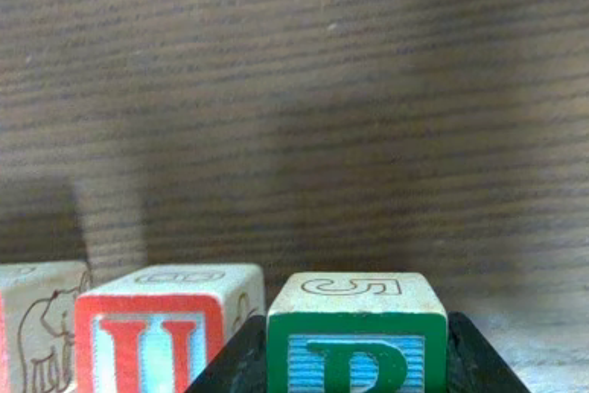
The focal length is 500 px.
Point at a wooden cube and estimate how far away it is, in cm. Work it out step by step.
Pixel: (358, 323)
Edge pixels: (268, 358), (445, 358)
Size in the image = 445 - 268 = 177 px
Physical size: about 2.8 cm
Depth = focal length * physical size / size in the image = 500 * 2.8 / 177 = 7.9 cm
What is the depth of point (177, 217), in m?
0.123
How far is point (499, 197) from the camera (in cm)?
11.8
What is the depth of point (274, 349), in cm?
7.8
